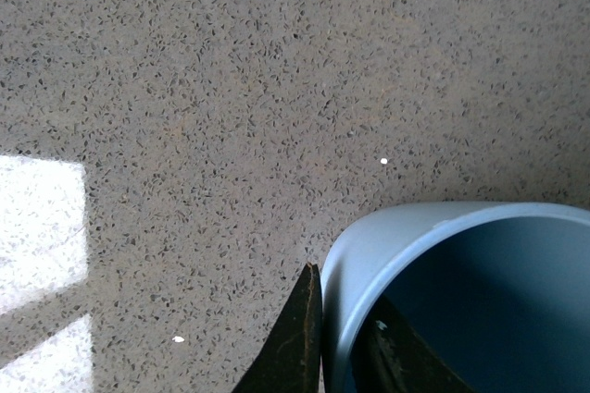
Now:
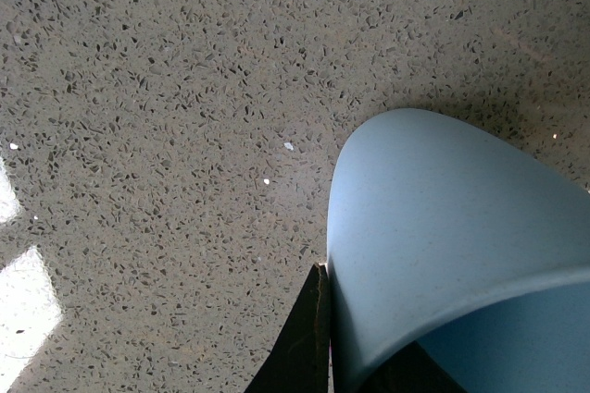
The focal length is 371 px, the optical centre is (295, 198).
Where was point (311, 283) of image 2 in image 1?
on the gripper
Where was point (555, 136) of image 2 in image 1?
out of view
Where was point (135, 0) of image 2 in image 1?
[527, 56]
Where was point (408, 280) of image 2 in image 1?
moved
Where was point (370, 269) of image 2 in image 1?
moved
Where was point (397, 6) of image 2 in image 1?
out of view
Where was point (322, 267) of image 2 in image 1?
on the gripper
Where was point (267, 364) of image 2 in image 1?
on the gripper
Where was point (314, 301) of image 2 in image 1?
on the gripper
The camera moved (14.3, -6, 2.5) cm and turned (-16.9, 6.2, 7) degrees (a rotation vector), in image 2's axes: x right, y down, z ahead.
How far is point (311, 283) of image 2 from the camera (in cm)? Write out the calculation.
Match in image 1: it moves with the camera, so can't triangulate
Depth: about 8.5 cm
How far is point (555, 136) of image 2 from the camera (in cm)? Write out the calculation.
Match in image 1: out of view, so can't triangulate
Depth: about 17.8 cm
